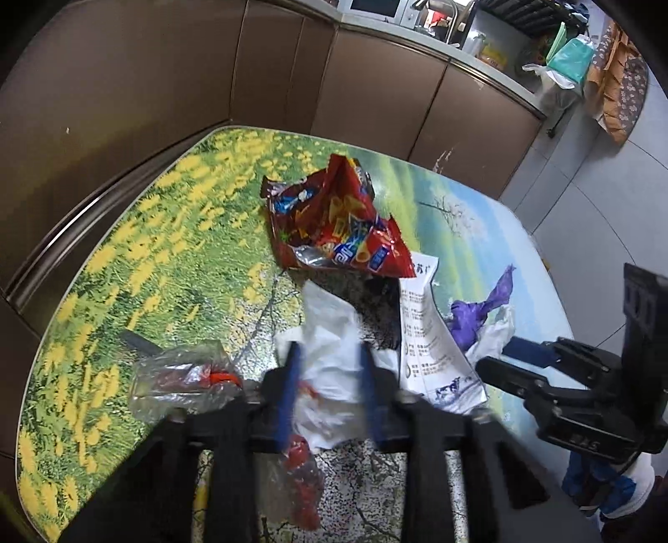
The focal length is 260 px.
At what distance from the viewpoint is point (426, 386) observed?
123 millimetres

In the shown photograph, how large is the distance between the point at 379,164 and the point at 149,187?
12.81 inches

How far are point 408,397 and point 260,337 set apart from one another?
11.0 cm

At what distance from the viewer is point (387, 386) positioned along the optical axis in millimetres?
87

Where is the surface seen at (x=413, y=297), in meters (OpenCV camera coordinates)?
(0.052, 0.010, 0.154)

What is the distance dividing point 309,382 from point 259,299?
0.297 feet

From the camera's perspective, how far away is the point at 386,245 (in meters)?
0.149

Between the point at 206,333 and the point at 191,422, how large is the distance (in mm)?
96

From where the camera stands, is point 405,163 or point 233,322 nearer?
point 233,322

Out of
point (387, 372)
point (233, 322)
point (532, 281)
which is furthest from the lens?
point (532, 281)

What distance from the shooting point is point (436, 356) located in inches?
5.18

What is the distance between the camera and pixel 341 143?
0.384 m

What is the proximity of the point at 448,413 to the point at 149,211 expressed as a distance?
11.23 inches

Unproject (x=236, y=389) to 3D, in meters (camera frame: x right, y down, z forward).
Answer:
(-0.048, 0.056, 0.117)

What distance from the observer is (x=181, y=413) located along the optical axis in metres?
0.067

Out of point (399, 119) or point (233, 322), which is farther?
point (399, 119)

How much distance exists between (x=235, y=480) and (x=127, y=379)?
5.13 inches

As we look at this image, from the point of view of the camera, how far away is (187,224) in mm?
206

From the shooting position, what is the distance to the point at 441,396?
115mm

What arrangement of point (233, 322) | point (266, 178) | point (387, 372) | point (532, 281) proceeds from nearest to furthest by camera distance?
point (387, 372)
point (233, 322)
point (266, 178)
point (532, 281)

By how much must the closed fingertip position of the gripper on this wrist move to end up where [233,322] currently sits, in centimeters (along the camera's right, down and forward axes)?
(-6.5, -0.7, 3.2)

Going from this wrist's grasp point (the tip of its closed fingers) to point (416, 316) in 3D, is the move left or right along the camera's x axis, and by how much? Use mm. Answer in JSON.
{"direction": "right", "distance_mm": 51}

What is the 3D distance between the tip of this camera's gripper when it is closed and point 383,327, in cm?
6.8

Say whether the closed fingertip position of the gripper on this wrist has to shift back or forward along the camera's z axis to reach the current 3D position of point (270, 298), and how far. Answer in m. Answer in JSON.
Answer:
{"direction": "forward", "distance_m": 0.050}

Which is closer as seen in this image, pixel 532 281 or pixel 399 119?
pixel 532 281

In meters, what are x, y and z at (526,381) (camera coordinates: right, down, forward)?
(0.119, 0.061, 0.113)

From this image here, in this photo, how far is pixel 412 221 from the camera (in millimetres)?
283
